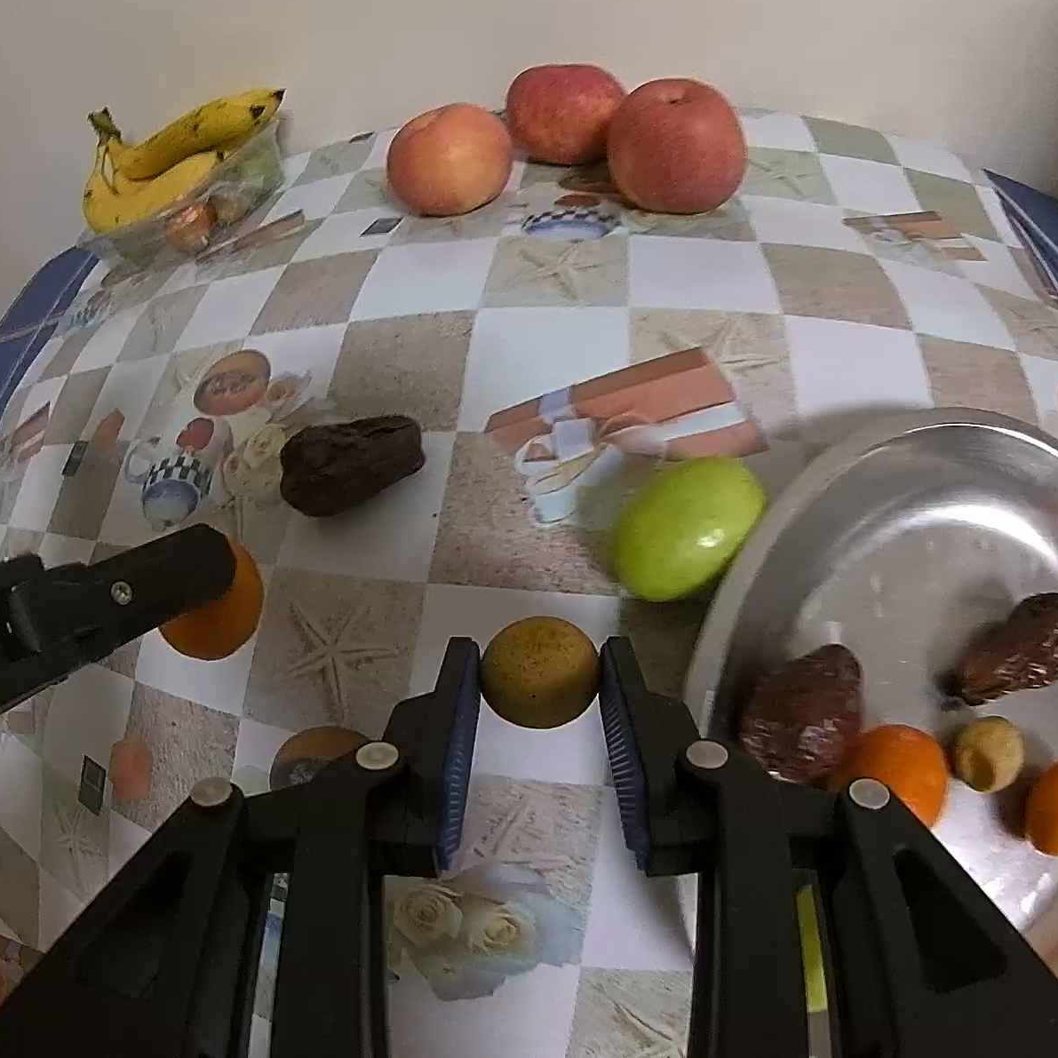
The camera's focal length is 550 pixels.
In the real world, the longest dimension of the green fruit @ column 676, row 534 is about 5 centimeters.
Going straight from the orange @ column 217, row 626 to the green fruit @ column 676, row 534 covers 13 centimeters.
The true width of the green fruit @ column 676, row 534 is 3 centimeters.
